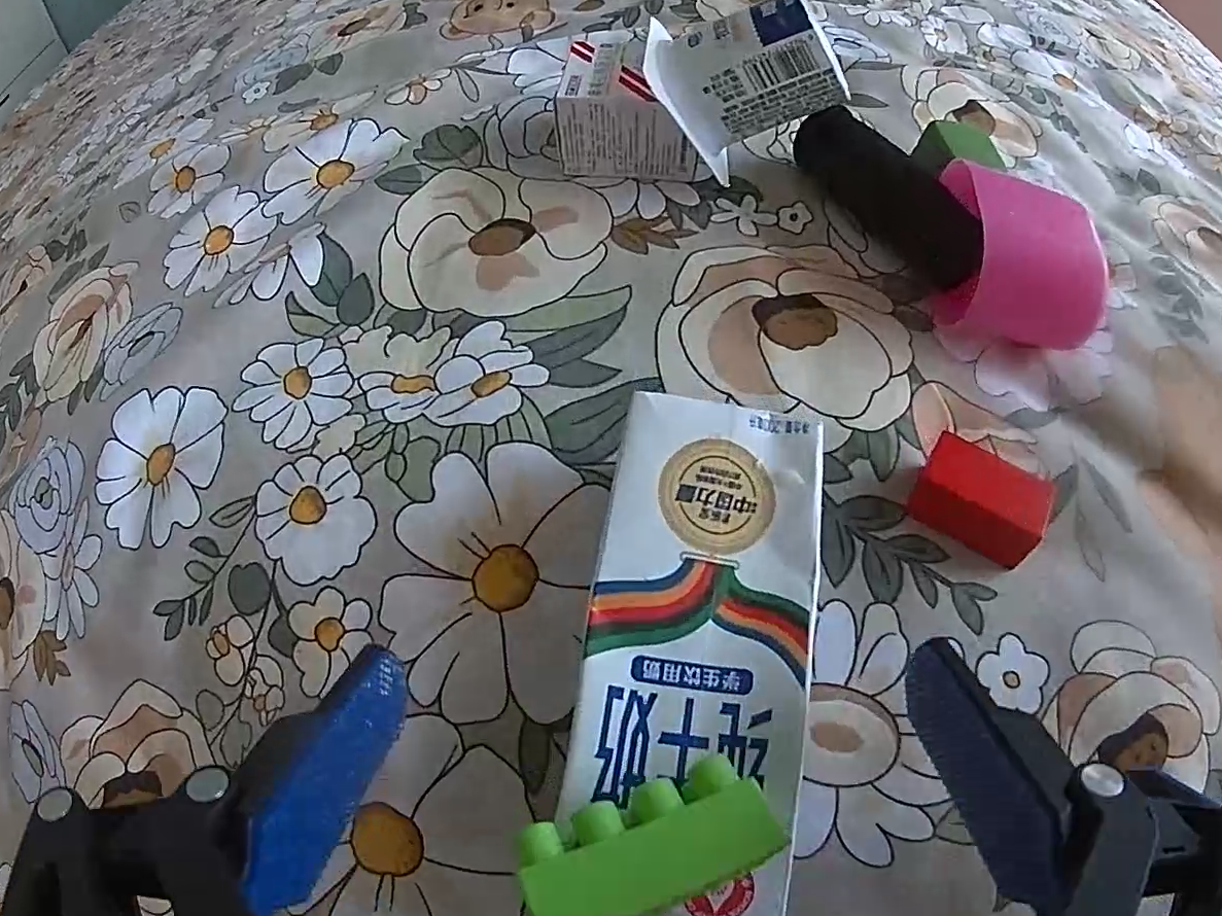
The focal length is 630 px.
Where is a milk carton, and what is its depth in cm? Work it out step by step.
Location: (705, 579)
Edge pixels: (590, 604), (811, 636)
Apparent span = √((811 - 590)² + (636 - 604)²) = 223 px
Real span ≈ 4.7 cm
Distance from the camera = focal length · real span / apparent span = 630 · 4.7 / 223 = 13.3 cm
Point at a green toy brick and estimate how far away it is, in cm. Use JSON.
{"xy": [591, 881], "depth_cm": 8.7}
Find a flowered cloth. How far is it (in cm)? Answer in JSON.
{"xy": [259, 370], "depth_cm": 18.9}
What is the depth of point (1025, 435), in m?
0.187
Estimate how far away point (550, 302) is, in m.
0.204
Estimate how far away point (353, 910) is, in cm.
11.9
